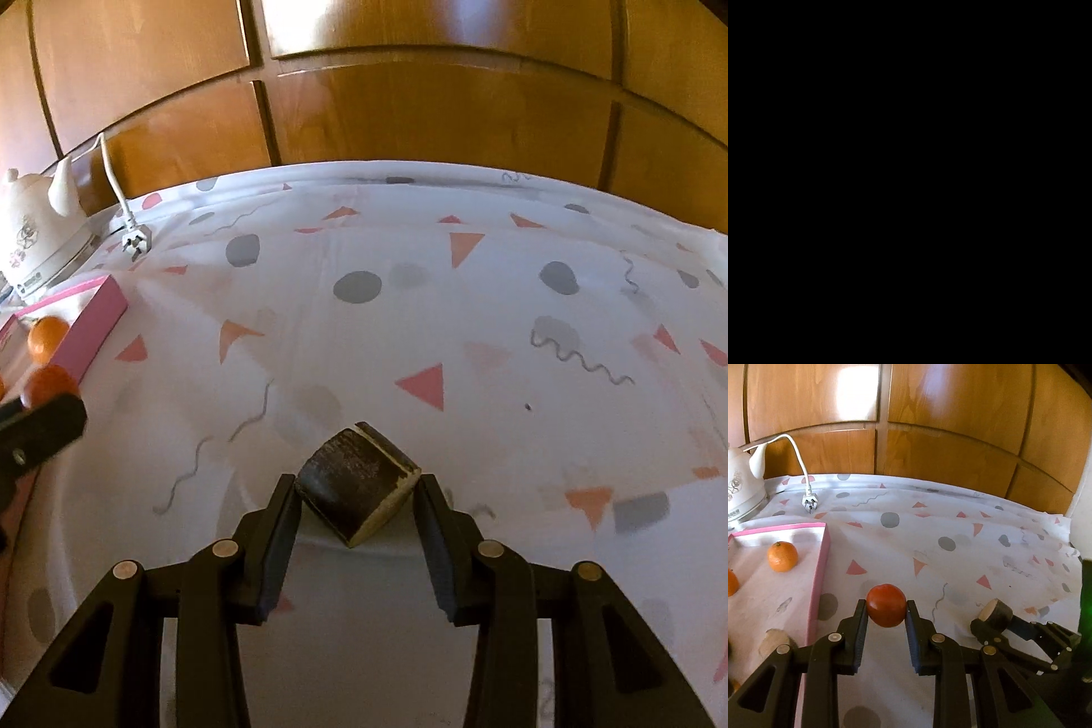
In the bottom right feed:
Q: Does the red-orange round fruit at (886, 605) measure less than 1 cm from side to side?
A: No
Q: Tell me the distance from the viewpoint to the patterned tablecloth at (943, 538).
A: About 27.0 cm
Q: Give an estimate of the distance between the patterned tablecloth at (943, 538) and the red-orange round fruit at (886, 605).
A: About 19.9 cm
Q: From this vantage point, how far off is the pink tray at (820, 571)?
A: About 17.7 cm
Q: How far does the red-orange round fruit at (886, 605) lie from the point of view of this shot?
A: About 10.8 cm
